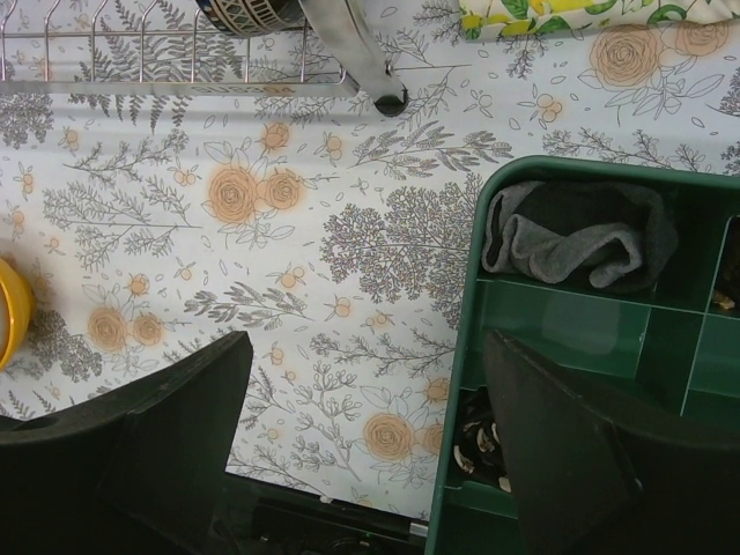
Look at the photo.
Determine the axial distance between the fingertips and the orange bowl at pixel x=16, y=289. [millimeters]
150
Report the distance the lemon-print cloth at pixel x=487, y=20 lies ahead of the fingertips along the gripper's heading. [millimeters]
211
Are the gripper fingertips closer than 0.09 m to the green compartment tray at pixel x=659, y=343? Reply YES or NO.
NO
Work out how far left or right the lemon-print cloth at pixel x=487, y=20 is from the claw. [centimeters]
right by 7.0
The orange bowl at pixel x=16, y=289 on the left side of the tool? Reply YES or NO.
YES
